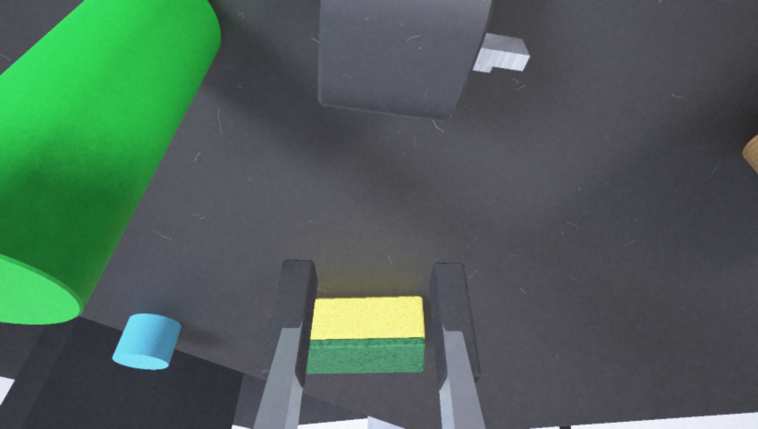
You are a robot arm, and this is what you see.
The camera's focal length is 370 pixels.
Would the hand remain short of the sponge at (367, 335) following a 2.1 cm forward move along its axis?
=> Yes
how far till the fingertips are even with the cylinder at (147, 341)
Reply in plain English.
=> The cylinder at (147, 341) is 4.6 cm ahead.
Does the ray from the fingers go within 2.7 cm of the plug at (408, 54)?
=> No
How much further along its pointing direction must the tool tip go to reach the level of the plug at (408, 54)? Reply in plain English.
=> About 2.0 cm.
How much lateral travel brings the tool tip in line with the cylinder at (147, 341)? Reply in plain English.
=> Looks like 17.0 cm to the left.
What's the spacing between the jaw tips and the cylinder at (89, 142)? Reply in plain English.
=> That's about 7.3 cm.
Sideways, where's the sponge at (367, 335) compared to the fingertips? Reply in plain English.
=> Around 0.6 cm to the left.
